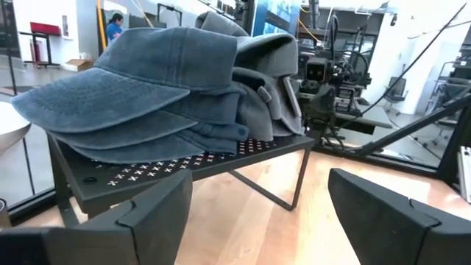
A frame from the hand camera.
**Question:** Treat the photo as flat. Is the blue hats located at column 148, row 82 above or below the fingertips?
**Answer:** above

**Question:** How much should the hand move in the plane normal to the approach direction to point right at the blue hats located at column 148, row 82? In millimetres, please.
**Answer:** left by 92 millimetres, up by 27 millimetres

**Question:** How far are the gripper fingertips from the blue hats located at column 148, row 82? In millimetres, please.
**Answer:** 156 millimetres

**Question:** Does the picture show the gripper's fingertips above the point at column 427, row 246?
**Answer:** yes

